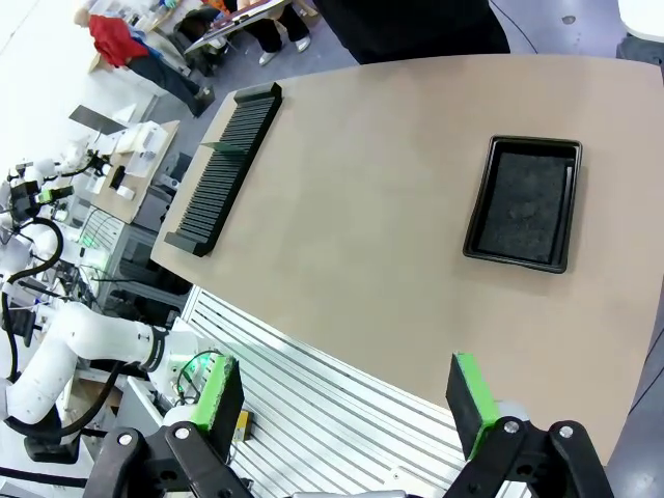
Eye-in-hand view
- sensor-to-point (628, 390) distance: 0.319 meters
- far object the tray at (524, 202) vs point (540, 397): the tray at (524, 202)
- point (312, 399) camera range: 0.744 meters
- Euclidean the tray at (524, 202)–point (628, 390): 0.284 meters
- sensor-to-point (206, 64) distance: 3.477 meters
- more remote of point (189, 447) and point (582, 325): point (582, 325)
